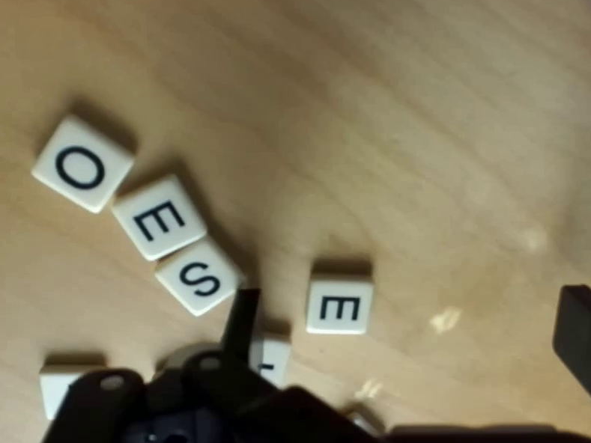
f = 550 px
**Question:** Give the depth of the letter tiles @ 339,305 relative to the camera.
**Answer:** 15.9 centimetres.

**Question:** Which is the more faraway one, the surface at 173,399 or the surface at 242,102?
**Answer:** The surface at 242,102.

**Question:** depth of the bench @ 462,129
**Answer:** 14.2 centimetres.

